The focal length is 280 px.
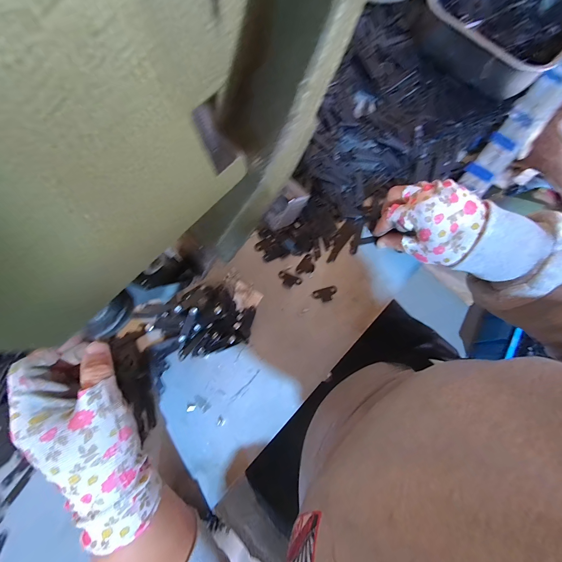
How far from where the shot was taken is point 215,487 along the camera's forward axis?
0.939 feet

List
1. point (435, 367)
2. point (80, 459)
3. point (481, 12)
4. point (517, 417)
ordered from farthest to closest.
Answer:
point (481, 12) → point (435, 367) → point (517, 417) → point (80, 459)

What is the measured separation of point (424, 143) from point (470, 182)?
0.078 m

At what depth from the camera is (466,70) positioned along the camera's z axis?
36.6 centimetres

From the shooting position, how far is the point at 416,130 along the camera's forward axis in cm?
35.6

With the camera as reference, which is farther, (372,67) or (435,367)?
(372,67)

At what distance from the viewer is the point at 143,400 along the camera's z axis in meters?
0.306

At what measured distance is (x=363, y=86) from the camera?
1.259 feet

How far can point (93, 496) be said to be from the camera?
191mm

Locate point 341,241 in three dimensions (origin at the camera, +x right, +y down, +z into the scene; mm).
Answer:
(75, -49, 344)

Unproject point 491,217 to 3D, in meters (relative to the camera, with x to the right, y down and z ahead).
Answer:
(0.189, -0.057, 0.250)

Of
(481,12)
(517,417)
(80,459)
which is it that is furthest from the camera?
(481,12)

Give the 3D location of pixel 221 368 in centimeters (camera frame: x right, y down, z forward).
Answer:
(-6.7, 9.9, 31.5)

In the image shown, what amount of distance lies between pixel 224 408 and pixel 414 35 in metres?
0.565

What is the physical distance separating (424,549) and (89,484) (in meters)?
0.234

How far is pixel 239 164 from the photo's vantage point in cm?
10.1

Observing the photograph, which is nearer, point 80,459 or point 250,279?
point 80,459

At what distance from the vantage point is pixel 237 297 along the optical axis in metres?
0.328

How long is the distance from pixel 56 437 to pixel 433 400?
1.004 feet

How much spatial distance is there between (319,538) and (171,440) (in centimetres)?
16.8

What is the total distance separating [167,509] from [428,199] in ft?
1.159

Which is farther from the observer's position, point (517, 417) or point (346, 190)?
point (346, 190)

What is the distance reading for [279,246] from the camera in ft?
1.123
